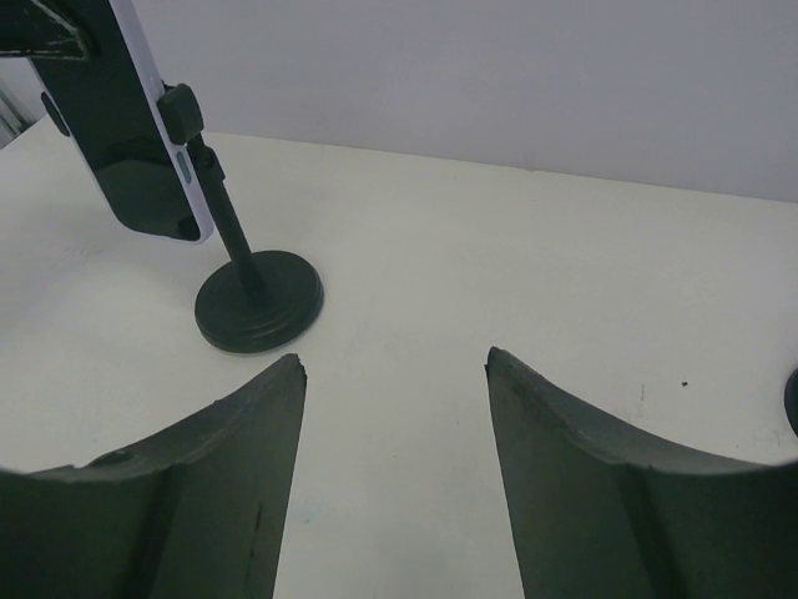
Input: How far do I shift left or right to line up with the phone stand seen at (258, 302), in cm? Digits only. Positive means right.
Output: -12.2
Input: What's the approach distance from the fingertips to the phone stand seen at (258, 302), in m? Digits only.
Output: 0.190
